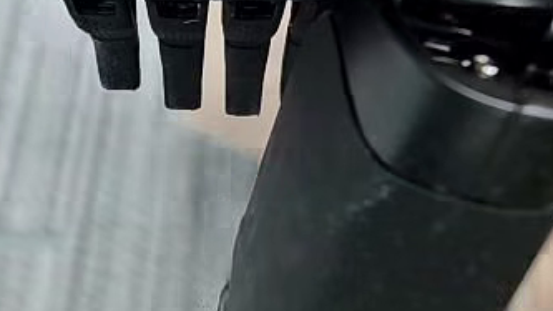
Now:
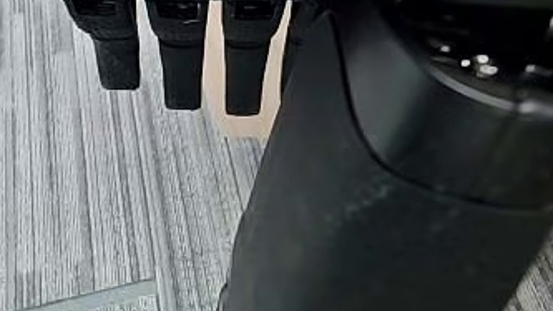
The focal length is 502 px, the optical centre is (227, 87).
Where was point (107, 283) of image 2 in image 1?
[18, 227]
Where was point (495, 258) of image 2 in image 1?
on the gripper
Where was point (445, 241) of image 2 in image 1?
on the gripper
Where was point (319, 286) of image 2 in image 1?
on the gripper
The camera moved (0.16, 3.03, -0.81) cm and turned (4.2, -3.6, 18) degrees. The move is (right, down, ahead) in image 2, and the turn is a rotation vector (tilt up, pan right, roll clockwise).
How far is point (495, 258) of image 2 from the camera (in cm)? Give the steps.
Same point in image 1: it moves with the camera, so can't triangulate
Depth by eye ≈ 6.2 cm
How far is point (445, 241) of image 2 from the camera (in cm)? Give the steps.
Same point in image 1: it moves with the camera, so can't triangulate
Depth by eye ≈ 6.2 cm
